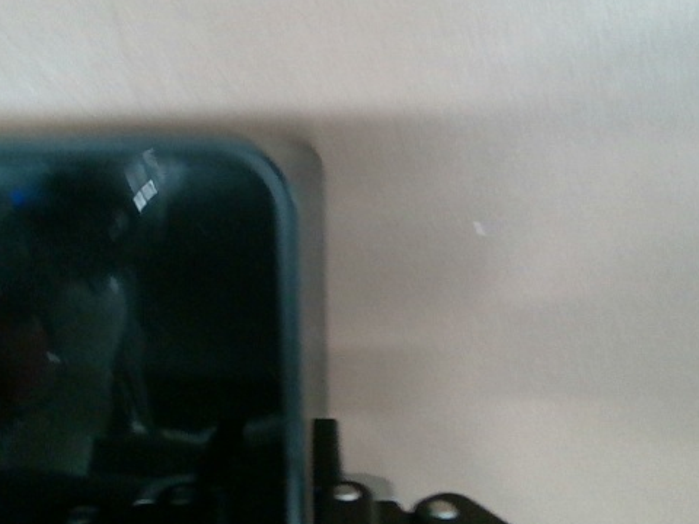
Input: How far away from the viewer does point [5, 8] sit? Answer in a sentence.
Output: That's 18.7 centimetres.
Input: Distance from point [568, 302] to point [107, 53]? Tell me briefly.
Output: approx 18.3 centimetres
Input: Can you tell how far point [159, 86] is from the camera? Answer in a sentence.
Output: Point [159, 86] sits about 19.0 centimetres away.
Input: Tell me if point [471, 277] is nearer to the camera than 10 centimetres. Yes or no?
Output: No
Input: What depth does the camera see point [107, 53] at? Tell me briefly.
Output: Estimated at 18.8 centimetres.
